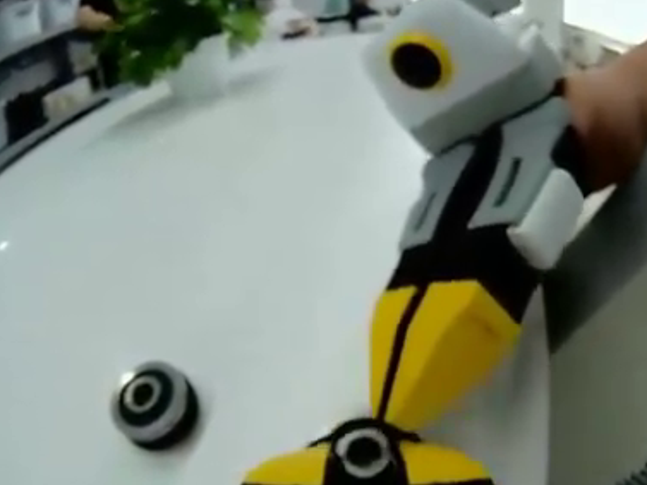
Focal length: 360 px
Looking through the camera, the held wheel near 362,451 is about 4.5in away.
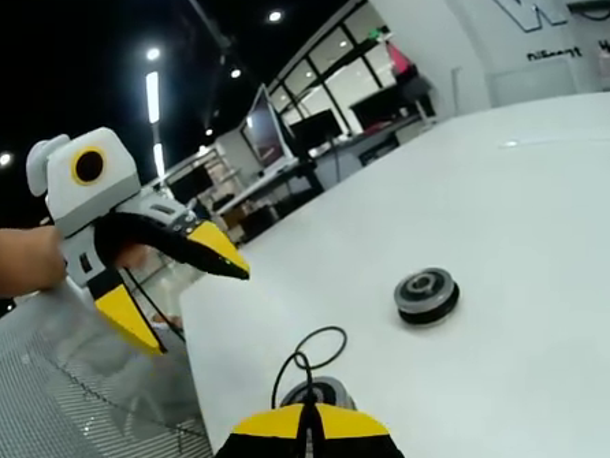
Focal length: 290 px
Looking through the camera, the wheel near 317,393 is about 5.1in away.
